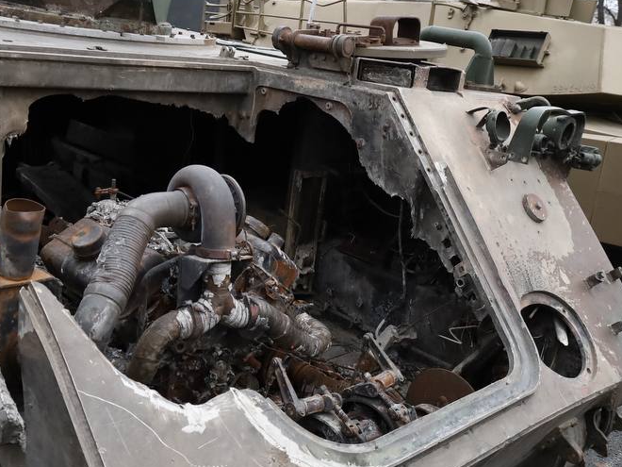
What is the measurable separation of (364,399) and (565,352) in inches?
36.1

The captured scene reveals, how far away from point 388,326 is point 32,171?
8.18 ft

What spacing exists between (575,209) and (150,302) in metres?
1.98

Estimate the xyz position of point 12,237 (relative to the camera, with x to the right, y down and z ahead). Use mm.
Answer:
(-836, 11, 2367)

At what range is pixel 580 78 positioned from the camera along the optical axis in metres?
7.70

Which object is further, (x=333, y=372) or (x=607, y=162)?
(x=607, y=162)

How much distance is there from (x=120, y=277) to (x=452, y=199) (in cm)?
139

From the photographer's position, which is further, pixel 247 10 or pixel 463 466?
pixel 247 10

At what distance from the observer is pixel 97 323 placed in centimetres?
262

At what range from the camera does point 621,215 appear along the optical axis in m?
7.17

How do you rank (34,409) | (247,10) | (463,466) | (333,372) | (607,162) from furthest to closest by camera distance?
(247,10), (607,162), (333,372), (463,466), (34,409)

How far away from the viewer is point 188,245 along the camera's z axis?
343 cm

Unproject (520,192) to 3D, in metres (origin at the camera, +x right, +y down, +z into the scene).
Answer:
(0.91, -0.17, 3.73)

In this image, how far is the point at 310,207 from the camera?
4.75 m

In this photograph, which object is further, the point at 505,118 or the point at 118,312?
the point at 505,118

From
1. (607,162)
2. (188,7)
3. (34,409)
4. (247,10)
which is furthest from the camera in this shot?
(188,7)

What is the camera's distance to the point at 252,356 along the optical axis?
3.47 m

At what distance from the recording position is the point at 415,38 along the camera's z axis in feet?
13.7

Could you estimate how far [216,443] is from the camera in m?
2.19

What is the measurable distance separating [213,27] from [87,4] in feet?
20.8

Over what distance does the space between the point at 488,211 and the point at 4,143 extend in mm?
1954

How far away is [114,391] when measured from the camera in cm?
213

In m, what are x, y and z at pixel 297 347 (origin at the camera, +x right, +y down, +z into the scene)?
(-0.05, 0.45, 3.36)
